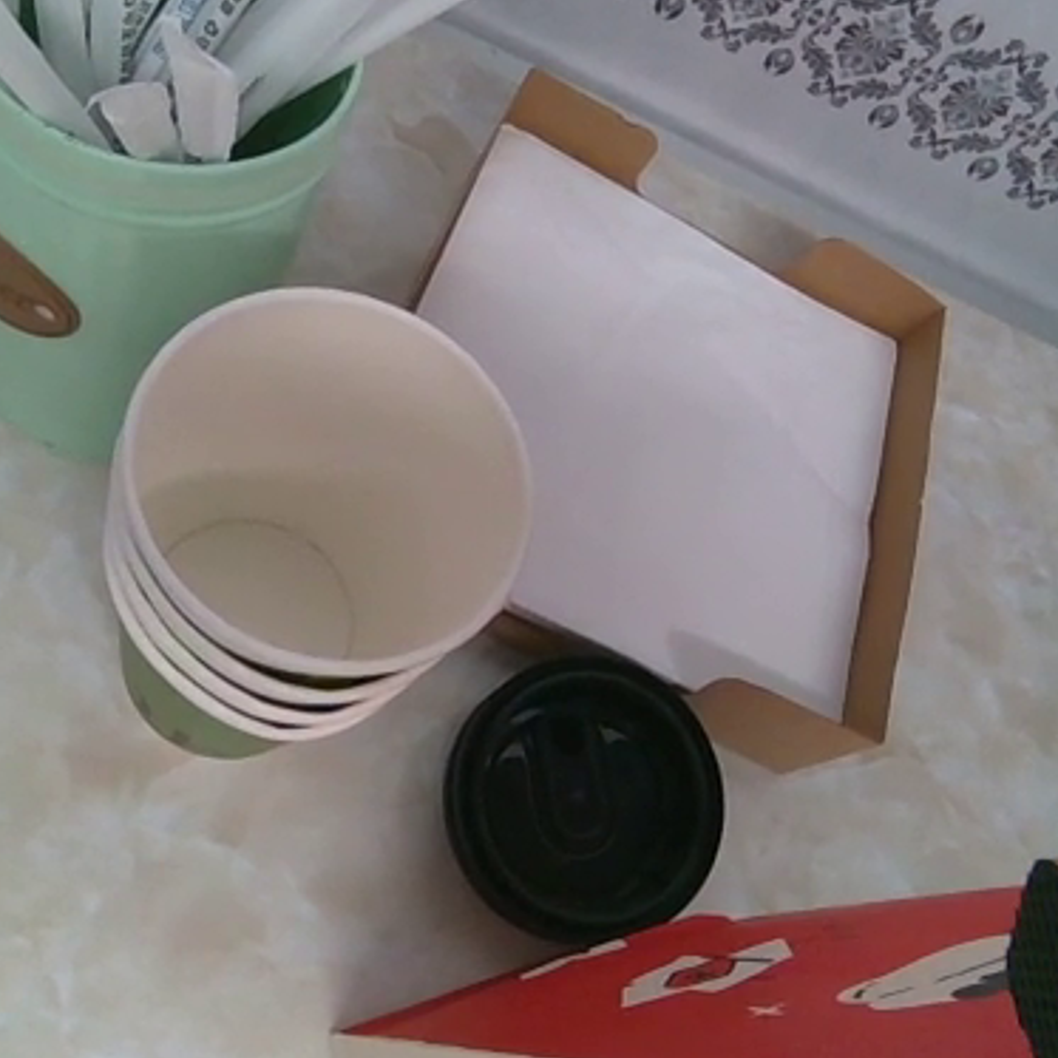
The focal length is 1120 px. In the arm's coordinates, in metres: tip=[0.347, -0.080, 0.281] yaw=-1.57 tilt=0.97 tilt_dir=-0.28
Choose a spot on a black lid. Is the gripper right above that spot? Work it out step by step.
Black lid: at (580, 775)
Going straight down, the gripper lands at: (109, 1003)
Offset right in the image ≈ 0.138 m
Offset up in the image ≈ 0.072 m
Image right, in the arm's axes = (cos(yaw), sin(yaw)) = (cos(-1.57), sin(-1.57)) = (0.001, -1.000)
Image up, in the arm's axes = (-sin(yaw), cos(yaw)) = (1.000, 0.001)
Move = offset right × image right + offset up × image up = 0.138 × (0.001, -1.000) + 0.072 × (1.000, 0.001) = (0.072, -0.138) m
Target = tip + move = (0.347, -0.080) + (0.072, -0.138) = (0.419, -0.218) m
Distance to move = √(0.072² + (-0.138)²) = 0.156 m
Lined up (within 0.02 m)? 0.156 ≥ 0.02, so no
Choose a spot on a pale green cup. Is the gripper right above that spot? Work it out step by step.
Pale green cup: at (140, 248)
Going straight down, the gripper lands at: (109, 1003)
Offset right in the image ≈ -0.030 m (as if seen from straight overhead; perspective puts the point's pixel right of the landing spot)
Offset up in the image ≈ 0.165 m
Image right, in the arm's axes = (cos(yaw), sin(yaw)) = (cos(-1.57), sin(-1.57)) = (0.001, -1.000)
Image up, in the arm's axes = (-sin(yaw), cos(yaw)) = (1.000, 0.001)
Move = offset right × image right + offset up × image up = -0.030 × (0.001, -1.000) + 0.165 × (1.000, 0.001) = (0.165, 0.030) m
Target = tip + move = (0.347, -0.080) + (0.165, 0.030) = (0.512, -0.050) m
Distance to move = √(0.165² + 0.030²) = 0.168 m
Lined up (within 0.02 m)? 0.168 ≥ 0.02, so no
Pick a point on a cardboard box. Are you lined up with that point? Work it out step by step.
Cardboard box: at (764, 724)
Going straight down, the gripper lands at: (109, 1003)
Offset right in the image ≈ 0.205 m
Offset up in the image ≈ 0.092 m
Image right, in the arm's axes = (cos(yaw), sin(yaw)) = (cos(-1.57), sin(-1.57)) = (0.001, -1.000)
Image up, in the arm's axes = (-sin(yaw), cos(yaw)) = (1.000, 0.001)
Move = offset right × image right + offset up × image up = 0.205 × (0.001, -1.000) + 0.092 × (1.000, 0.001) = (0.092, -0.205) m
Target = tip + move = (0.347, -0.080) + (0.092, -0.205) = (0.439, -0.285) m
Distance to move = √(0.092² + (-0.205)²) = 0.225 m
Lined up (within 0.02 m)? 0.225 ≥ 0.02, so no
